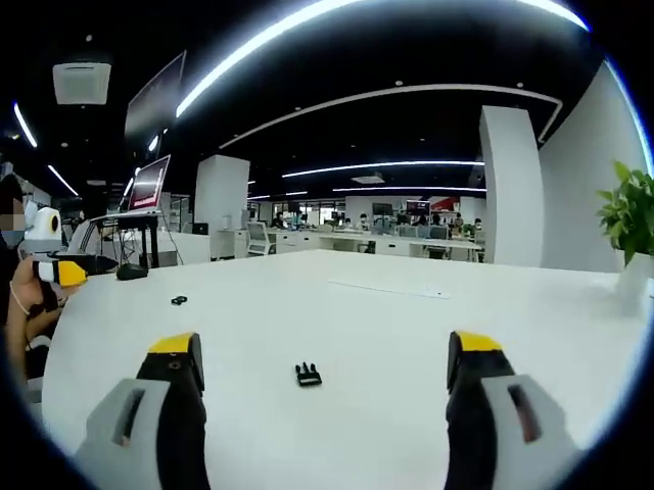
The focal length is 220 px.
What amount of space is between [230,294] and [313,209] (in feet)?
16.015

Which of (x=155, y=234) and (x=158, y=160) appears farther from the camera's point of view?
(x=155, y=234)

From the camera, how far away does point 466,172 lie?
13.731 ft

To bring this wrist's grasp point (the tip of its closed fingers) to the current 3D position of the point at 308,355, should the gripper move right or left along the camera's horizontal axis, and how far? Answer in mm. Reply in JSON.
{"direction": "left", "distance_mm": 30}

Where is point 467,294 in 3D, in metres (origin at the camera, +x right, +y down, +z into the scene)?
(0.304, 0.108, 0.383)

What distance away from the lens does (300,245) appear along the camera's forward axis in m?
3.078

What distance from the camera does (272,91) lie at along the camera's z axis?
2.384 metres

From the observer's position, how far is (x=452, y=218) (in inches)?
175.11

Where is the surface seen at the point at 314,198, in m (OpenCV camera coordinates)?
(-0.288, -1.118, 5.159)

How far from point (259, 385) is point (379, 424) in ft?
0.339

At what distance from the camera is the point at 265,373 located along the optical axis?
0.168m

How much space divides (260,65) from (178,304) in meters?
2.746

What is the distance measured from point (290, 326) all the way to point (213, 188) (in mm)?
5137

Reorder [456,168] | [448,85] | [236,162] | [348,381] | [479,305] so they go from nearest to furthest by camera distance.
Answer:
1. [348,381]
2. [479,305]
3. [448,85]
4. [456,168]
5. [236,162]

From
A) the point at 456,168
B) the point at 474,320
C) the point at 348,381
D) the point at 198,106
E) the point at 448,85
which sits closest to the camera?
the point at 348,381

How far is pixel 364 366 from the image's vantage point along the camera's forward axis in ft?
0.605

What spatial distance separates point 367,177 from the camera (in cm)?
484.4

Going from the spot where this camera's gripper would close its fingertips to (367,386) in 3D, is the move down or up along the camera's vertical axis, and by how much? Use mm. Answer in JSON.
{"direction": "down", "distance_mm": 67}

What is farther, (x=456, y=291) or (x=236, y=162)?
(x=236, y=162)

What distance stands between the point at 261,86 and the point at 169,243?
2298mm

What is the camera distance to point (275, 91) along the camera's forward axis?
238.1 cm

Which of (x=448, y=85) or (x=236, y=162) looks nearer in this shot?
(x=448, y=85)

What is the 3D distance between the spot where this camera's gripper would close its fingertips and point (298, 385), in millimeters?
79

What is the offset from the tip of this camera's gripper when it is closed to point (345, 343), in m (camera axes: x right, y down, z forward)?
(0.012, 0.060, 0.104)

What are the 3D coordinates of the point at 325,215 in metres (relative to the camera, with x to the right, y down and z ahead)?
(-0.015, -0.683, 5.115)

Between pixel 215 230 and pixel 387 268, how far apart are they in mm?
4717

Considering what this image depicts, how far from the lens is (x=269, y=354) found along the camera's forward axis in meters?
0.199
